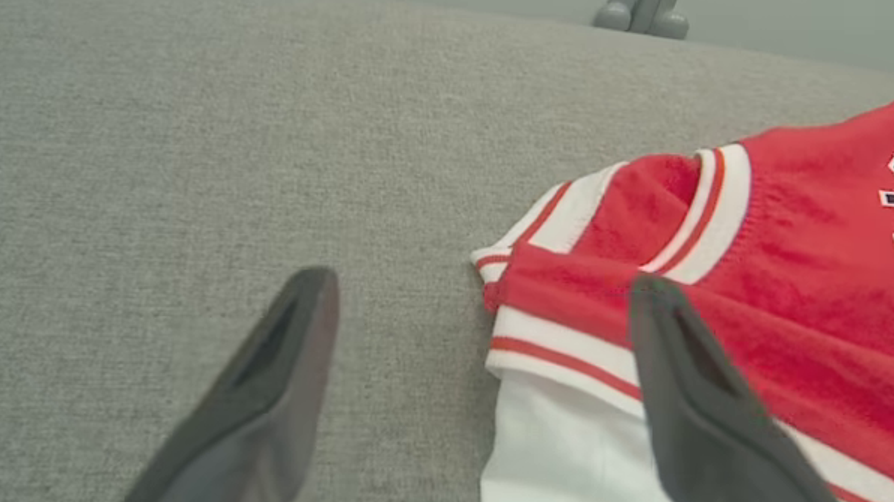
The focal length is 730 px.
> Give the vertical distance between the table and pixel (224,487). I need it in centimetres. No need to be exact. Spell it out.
Nine centimetres
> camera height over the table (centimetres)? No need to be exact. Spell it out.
Sixteen centimetres
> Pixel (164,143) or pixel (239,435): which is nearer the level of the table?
Pixel (164,143)
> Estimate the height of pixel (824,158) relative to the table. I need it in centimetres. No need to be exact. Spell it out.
Two centimetres
